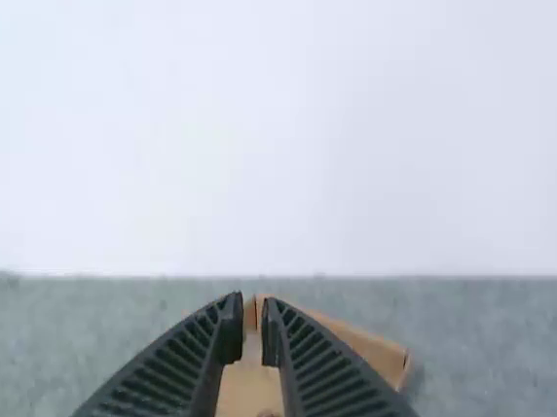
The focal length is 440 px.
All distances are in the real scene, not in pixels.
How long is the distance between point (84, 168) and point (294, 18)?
27.8cm

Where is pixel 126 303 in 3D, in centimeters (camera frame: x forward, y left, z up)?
(49.6, 17.2, -10.8)

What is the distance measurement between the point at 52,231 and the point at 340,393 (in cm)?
53.4

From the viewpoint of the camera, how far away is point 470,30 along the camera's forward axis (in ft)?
1.276

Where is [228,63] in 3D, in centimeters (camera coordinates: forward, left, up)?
(41.7, 4.7, 13.7)

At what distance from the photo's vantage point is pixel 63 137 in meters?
0.472

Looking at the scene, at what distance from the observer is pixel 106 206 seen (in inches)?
20.11

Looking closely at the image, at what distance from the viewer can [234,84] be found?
0.427 meters

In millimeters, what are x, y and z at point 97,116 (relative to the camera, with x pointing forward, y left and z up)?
(455, 187, 96)

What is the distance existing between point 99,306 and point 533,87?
0.497 metres

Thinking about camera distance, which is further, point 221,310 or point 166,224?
point 166,224

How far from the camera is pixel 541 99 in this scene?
1.373 feet

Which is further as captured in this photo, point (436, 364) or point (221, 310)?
point (436, 364)

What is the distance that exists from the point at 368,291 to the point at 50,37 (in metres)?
0.415

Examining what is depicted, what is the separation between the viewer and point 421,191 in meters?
0.476

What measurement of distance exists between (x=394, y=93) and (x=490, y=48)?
0.087 meters

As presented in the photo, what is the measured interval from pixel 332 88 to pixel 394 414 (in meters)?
0.374

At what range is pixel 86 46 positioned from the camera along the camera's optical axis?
0.417 m

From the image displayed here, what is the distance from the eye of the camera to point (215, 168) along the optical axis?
473mm

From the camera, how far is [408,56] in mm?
404
